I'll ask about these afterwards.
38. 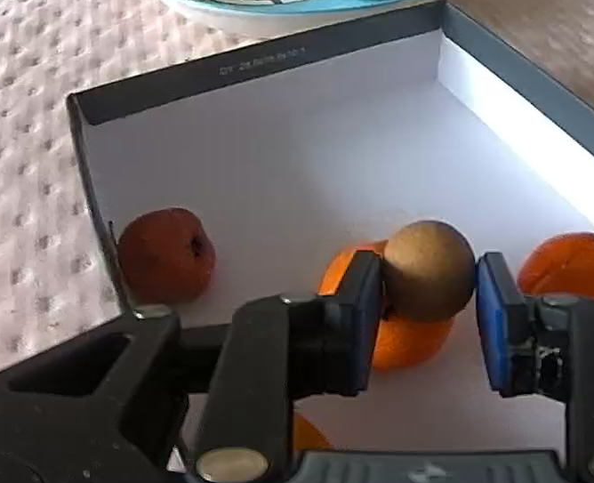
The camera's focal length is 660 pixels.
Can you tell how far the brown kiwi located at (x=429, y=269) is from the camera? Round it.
14 centimeters.
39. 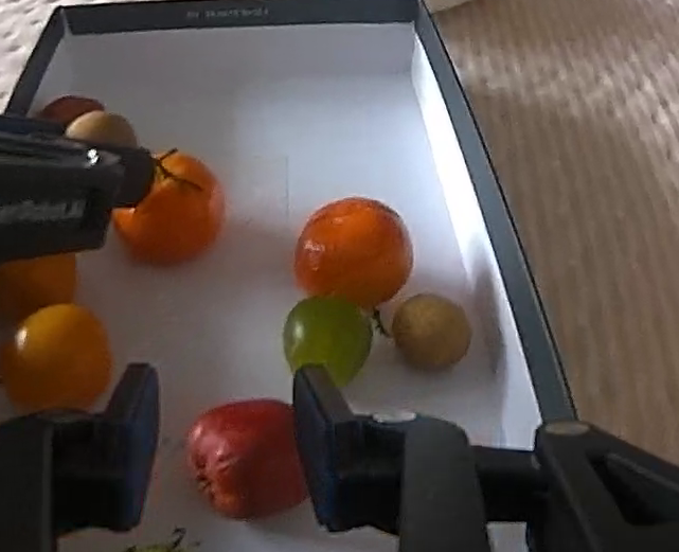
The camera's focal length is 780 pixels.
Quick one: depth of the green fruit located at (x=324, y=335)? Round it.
22 centimeters.
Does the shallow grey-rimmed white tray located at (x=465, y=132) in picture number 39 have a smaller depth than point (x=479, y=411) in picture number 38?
No.
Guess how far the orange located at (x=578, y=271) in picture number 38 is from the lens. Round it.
19 centimeters.
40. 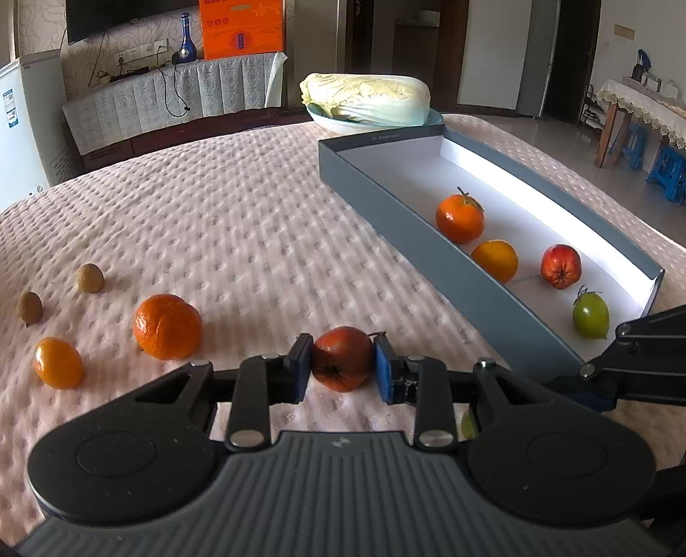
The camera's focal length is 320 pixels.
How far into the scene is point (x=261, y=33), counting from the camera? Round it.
124 centimeters.
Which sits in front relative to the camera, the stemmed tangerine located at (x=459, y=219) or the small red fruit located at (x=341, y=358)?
The small red fruit.
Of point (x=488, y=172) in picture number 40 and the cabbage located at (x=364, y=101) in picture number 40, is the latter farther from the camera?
Yes.
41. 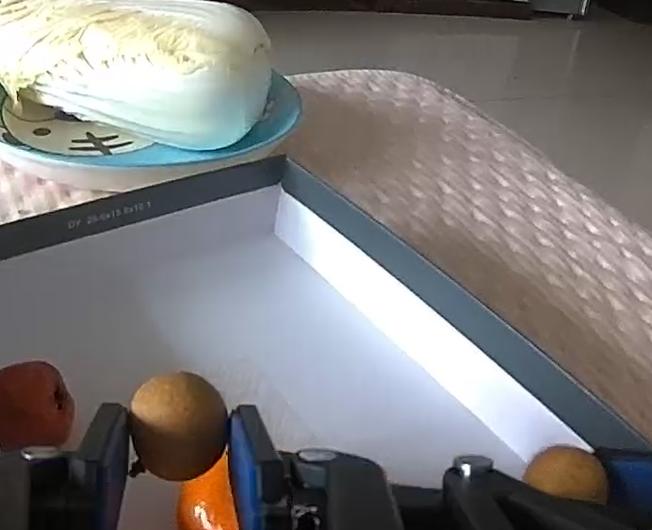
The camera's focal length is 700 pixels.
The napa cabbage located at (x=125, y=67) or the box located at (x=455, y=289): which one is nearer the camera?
The box.
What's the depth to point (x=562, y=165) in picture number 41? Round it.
182 centimeters.
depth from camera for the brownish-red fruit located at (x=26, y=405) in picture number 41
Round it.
20 centimeters.
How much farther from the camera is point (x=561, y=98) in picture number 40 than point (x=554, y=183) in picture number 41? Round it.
238 centimeters.
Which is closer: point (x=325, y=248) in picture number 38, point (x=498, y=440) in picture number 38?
Point (x=498, y=440) in picture number 38.
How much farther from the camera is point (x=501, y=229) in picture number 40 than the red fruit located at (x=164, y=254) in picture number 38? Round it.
6 centimeters.
